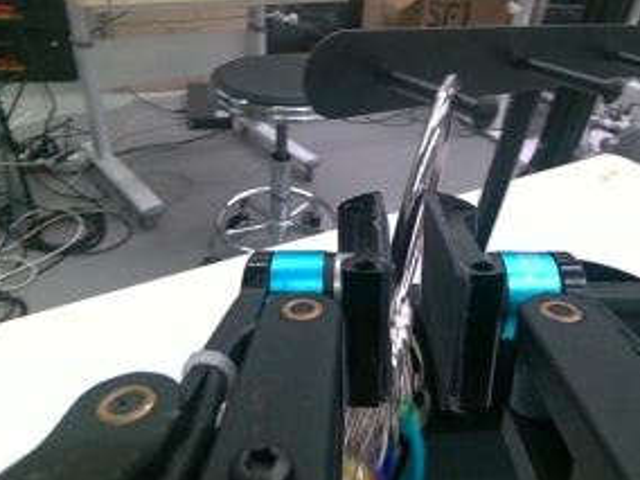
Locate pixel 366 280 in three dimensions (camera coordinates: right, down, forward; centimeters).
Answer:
(0.8, 0.7, 8.1)

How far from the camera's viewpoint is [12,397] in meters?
0.263

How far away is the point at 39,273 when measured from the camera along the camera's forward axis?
128.2 cm

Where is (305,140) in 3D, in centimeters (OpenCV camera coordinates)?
(-5.6, -41.4, 203.8)

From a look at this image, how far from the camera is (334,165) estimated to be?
1882 mm

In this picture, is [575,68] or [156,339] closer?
[575,68]

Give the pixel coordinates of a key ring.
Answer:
(436, 147)

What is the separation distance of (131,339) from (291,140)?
1.783 m

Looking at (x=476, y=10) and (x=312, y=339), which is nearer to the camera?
(x=312, y=339)

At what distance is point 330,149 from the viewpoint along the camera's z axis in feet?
6.532

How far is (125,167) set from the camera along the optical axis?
63.53 inches

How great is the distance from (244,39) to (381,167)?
2.238ft

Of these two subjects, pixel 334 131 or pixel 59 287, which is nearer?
pixel 59 287

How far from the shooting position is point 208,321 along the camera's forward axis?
0.314 meters

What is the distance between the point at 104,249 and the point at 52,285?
0.167 metres

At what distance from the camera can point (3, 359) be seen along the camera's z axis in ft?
0.931

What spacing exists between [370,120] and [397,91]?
7.223 feet

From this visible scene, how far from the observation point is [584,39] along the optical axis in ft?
0.634
